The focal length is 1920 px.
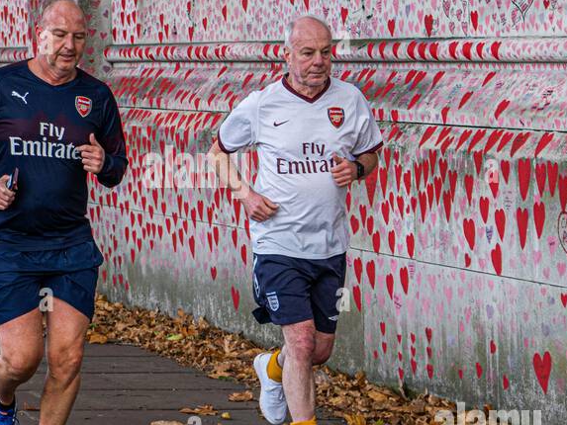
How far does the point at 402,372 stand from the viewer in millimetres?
9025

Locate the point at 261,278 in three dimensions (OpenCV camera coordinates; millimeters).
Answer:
(-86, 260, 7577)

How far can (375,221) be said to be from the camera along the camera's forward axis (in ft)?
30.3

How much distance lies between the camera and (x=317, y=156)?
7499 mm

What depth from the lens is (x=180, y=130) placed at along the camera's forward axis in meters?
11.2

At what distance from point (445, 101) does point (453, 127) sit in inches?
6.9

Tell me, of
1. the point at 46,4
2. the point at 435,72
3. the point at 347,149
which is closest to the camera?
the point at 347,149

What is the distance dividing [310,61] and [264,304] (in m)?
0.98

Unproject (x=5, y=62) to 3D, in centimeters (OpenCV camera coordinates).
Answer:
(-201, -108, 1379)

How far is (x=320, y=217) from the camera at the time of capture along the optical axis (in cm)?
749

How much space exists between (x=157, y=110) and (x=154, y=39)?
23.3 inches

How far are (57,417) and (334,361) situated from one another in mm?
2860

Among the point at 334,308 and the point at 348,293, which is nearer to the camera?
the point at 334,308

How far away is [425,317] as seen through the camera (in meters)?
8.84

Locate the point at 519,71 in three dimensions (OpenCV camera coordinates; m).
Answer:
(1.03, -0.62, 8.42)

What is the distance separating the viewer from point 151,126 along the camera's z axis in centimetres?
1160

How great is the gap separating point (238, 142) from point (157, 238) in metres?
3.95

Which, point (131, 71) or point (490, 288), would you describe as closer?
point (490, 288)

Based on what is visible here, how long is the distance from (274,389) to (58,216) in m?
1.45

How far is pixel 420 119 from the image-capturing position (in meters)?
8.95

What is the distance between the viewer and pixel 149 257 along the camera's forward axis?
11.6 meters

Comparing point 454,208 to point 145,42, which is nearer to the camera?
point 454,208

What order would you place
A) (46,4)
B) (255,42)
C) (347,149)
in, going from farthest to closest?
1. (46,4)
2. (255,42)
3. (347,149)
